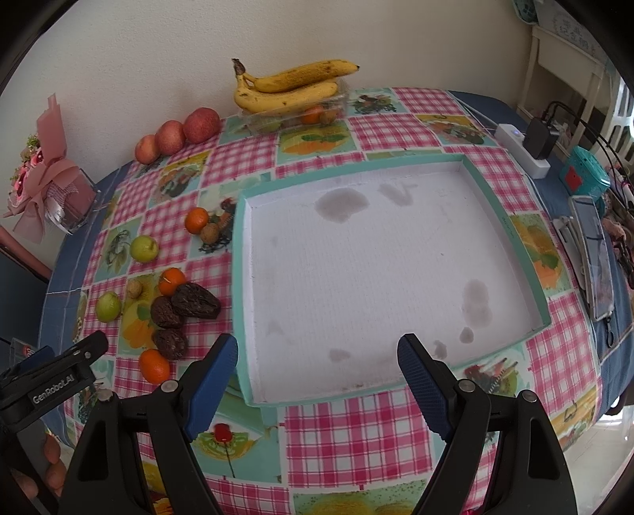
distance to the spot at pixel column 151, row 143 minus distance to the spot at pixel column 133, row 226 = 5.8 centimetres
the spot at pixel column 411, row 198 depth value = 26.2 centimetres
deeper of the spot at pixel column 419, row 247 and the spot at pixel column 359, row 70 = the spot at pixel column 359, row 70
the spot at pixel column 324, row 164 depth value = 30.3 centimetres
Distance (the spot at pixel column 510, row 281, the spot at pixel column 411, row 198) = 14.9 centimetres
